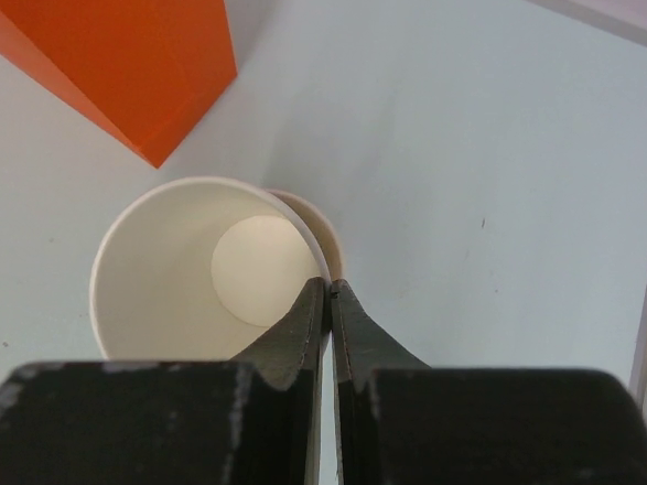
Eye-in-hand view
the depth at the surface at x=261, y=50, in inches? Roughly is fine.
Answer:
Depth: 15 in.
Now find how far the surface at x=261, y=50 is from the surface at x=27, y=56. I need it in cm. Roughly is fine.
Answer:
Looks like 20 cm.
